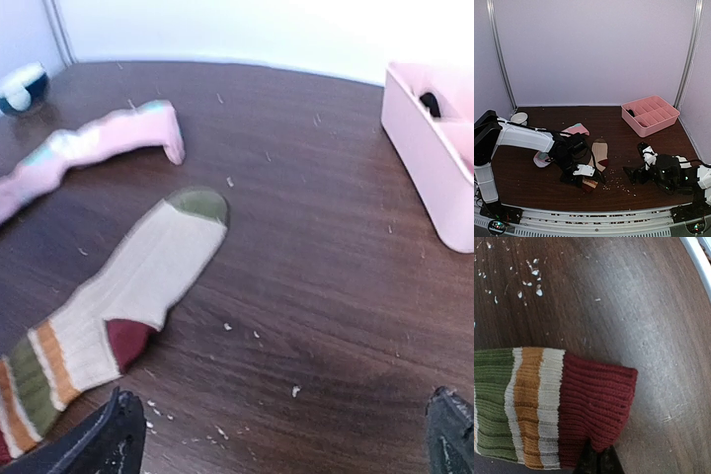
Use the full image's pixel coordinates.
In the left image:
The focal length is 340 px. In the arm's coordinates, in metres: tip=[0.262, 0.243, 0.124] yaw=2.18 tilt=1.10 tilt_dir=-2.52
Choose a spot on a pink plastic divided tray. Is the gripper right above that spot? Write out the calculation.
Pink plastic divided tray: pixel (452, 202)
Spot straight below the gripper: (288, 442)
Gap right in the image ≈ 0.137 m
Gap up in the image ≈ 0.159 m
Image right, in the arm's axes = (cos(yaw), sin(yaw)) = (cos(2.18), sin(2.18)) = (-0.572, 0.820)
Image up, in the arm's axes = (-sin(yaw), cos(yaw)) = (-0.820, -0.572)
Move = gap right · image right + gap up · image up = 0.137 · (-0.572, 0.820) + 0.159 · (-0.820, -0.572) = (-0.209, 0.021) m
New position = tip + move = (0.262, 0.243) + (-0.209, 0.021) = (0.053, 0.264) m
Distance to move = √((-0.209)² + 0.021²) = 0.210 m
Lined up (within 0.02 m)? 0.210 ≥ 0.02, so no
